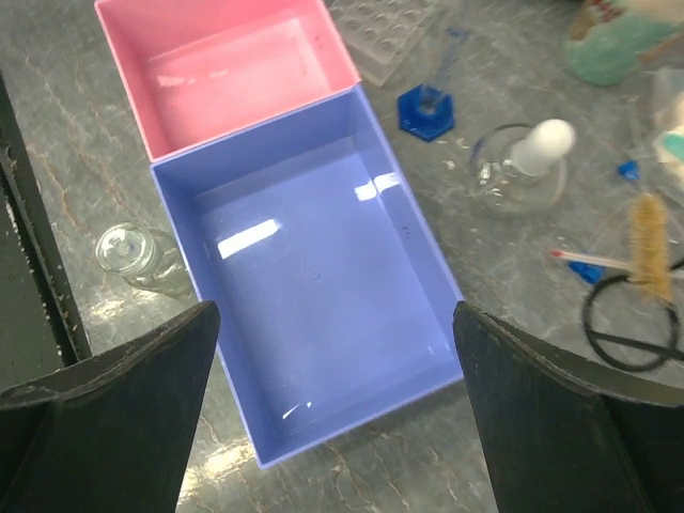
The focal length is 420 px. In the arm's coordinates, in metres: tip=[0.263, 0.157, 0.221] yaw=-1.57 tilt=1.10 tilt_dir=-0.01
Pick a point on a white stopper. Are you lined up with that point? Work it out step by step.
White stopper: at (549, 141)
Going straight down, the gripper lands at: (330, 340)
Error right in the picture ≈ 0.145 m
Error up in the picture ≈ 0.125 m
Picture right, in the arm's axes = (cos(yaw), sin(yaw)) = (cos(-1.57), sin(-1.57)) = (0.001, -1.000)
Picture up, in the arm's axes = (-sin(yaw), cos(yaw)) = (1.000, 0.001)
Move = error right · picture right + error up · picture up = 0.145 · (0.001, -1.000) + 0.125 · (1.000, 0.001) = (0.125, -0.145) m
New position = tip + move = (0.263, 0.157) + (0.125, -0.145) = (0.388, 0.012) m
Length of the move = √(0.125² + (-0.145)²) = 0.191 m
Lined up (within 0.02 m)? 0.191 ≥ 0.02, so no
